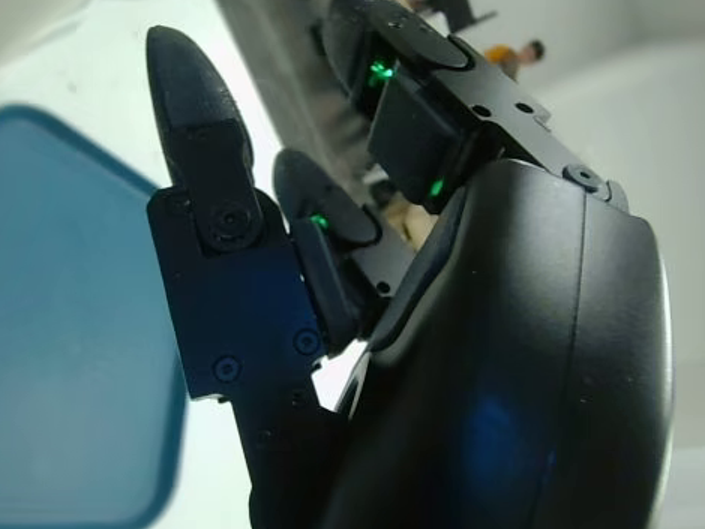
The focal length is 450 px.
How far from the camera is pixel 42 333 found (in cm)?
24.4

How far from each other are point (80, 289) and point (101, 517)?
13.0cm

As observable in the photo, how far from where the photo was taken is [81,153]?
294 millimetres

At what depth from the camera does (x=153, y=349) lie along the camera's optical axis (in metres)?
0.308

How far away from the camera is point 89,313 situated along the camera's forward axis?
272 mm

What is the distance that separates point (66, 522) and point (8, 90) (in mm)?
244

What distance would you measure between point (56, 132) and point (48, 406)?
16.5cm

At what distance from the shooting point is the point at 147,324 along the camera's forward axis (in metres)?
0.309

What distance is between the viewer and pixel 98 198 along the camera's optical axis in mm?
298

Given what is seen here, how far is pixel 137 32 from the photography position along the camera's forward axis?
0.379 m

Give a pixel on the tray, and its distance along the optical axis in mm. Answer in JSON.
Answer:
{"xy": [18, 405], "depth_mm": 224}

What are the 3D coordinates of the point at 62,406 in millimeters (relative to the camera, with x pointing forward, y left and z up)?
(244, 158, -78)

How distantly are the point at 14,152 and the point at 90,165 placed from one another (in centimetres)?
4.9

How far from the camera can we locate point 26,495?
217 mm

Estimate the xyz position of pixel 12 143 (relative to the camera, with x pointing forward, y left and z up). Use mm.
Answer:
(254, 195, 70)
